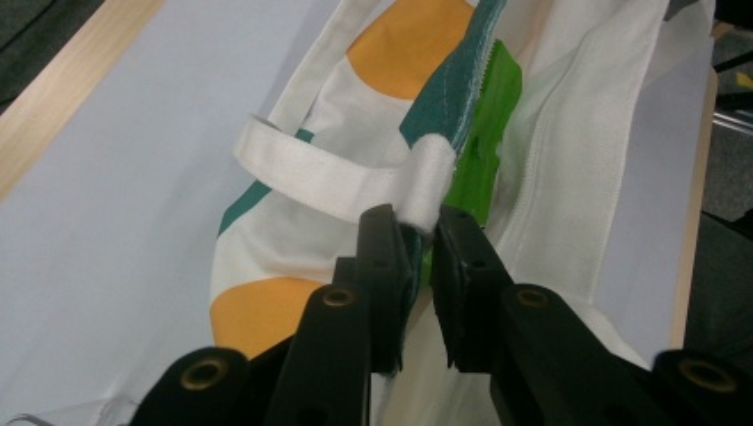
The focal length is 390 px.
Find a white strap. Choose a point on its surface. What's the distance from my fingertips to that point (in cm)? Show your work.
Where the fingertips would meet: at (409, 238), depth: about 11.4 cm
White strap: at (306, 84), depth: about 30.1 cm
Forward = object depth - fingertip depth = 30.1 - 11.4 = 18.7 cm
Right of the fingertips: about -6.5 cm
Down from the fingertips: about -10.8 cm
Straight-line distance = sqrt(forward^2 + right^2 + down^2) = sqrt(18.7^2 + (-6.5)^2 + (-10.8)^2) = 22.6 cm
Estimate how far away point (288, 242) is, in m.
0.220
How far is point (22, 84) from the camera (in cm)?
103.4
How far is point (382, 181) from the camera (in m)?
0.128
